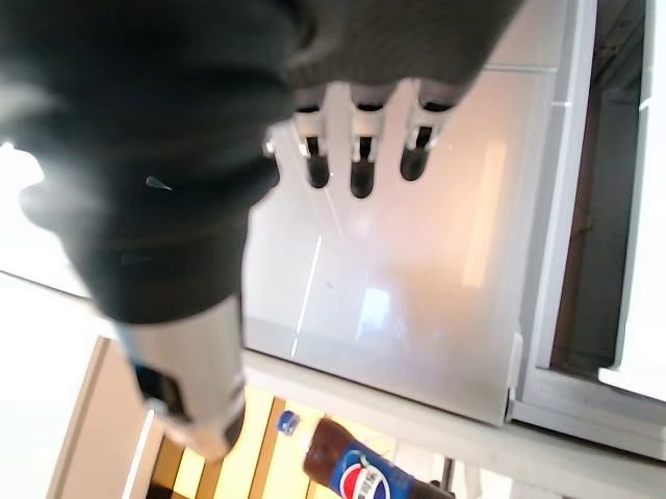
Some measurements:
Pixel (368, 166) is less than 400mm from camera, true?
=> Yes
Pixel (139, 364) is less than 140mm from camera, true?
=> Yes
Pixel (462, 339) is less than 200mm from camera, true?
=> No
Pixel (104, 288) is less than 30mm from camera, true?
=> No
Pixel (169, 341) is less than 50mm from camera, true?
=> No
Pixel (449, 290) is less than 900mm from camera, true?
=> Yes
